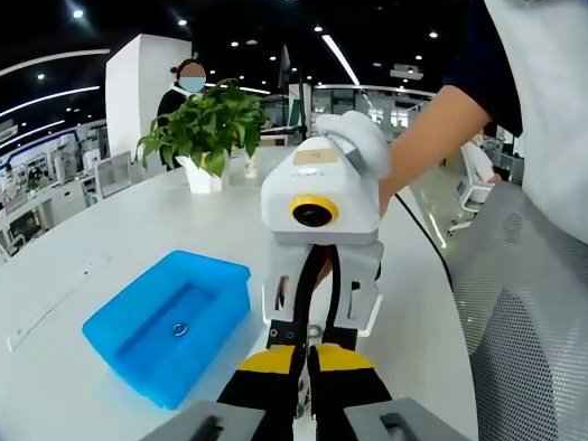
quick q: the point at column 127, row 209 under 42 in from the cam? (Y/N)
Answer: Y
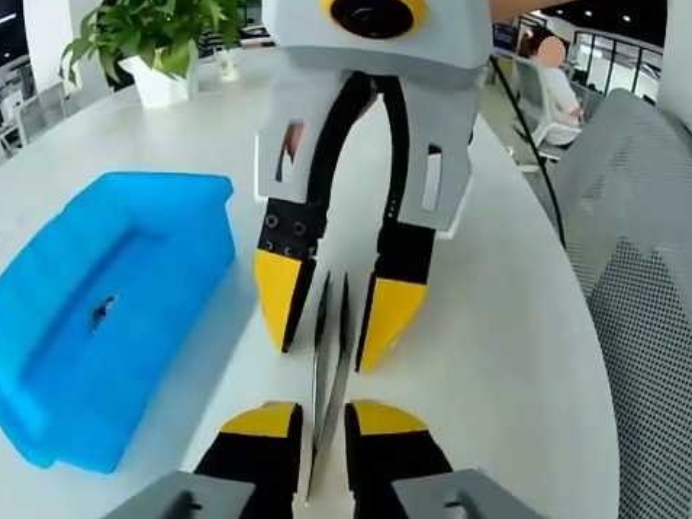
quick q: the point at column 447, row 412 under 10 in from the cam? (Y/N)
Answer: Y
